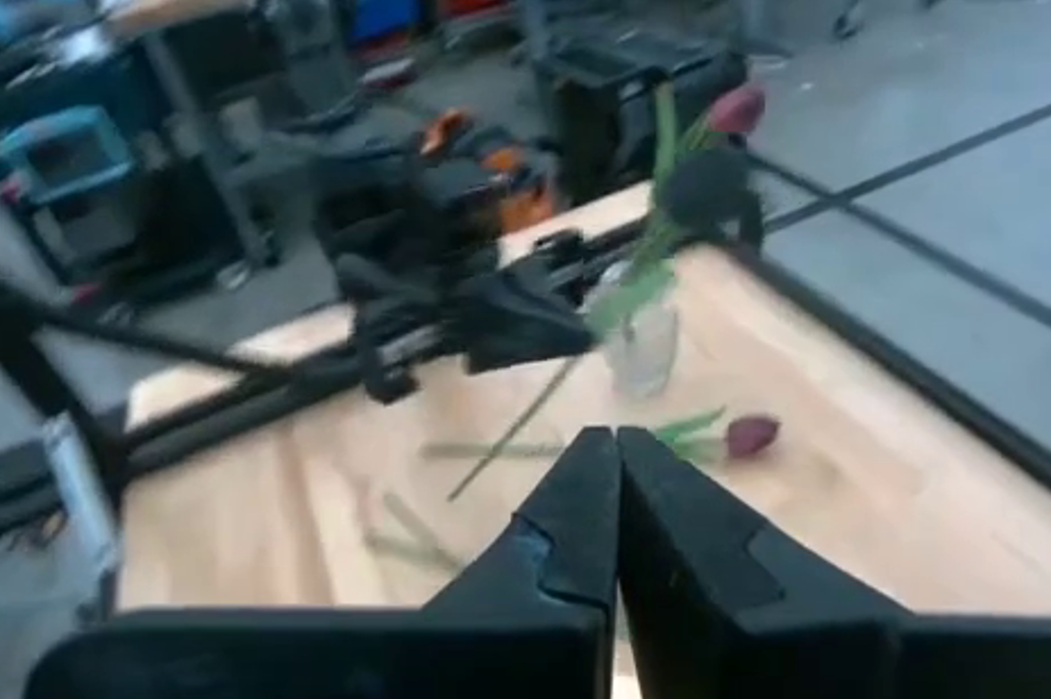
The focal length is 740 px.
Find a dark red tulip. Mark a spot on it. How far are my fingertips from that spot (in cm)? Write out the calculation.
Where the fingertips would meet: at (621, 452), depth ≈ 10.9 cm
Dark red tulip: at (736, 114), depth ≈ 50.4 cm
Ahead = object depth - fingertip depth = 50.4 - 10.9 = 39.5 cm
Right of the fingertips ≈ 11.8 cm
Down from the fingertips ≈ -16.5 cm
Total distance = √(ahead² + right² + down²) = √(39.5² + 11.8² + (-16.5)²) = 44.4 cm
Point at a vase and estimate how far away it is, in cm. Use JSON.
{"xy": [641, 346], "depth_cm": 70.3}
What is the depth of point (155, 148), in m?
2.611
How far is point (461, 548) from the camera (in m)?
0.629
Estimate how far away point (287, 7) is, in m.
0.563
